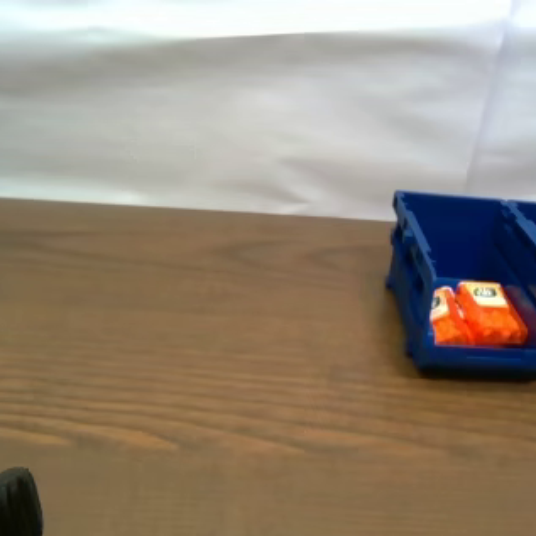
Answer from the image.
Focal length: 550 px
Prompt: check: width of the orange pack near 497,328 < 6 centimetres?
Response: yes

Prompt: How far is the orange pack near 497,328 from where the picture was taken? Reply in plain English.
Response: About 38.5 centimetres.

